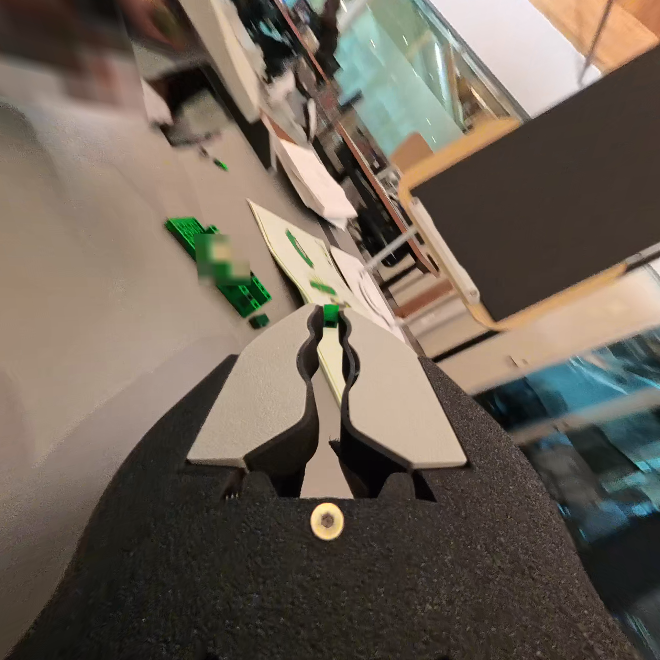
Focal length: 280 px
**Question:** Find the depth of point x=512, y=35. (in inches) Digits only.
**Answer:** 129.9

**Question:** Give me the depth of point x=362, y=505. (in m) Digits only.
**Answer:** 0.052

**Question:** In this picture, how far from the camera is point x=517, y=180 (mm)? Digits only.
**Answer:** 462

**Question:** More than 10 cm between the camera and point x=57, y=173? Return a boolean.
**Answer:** true

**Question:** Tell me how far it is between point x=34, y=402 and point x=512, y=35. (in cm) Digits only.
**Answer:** 528.2

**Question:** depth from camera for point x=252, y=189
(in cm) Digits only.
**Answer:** 38.2

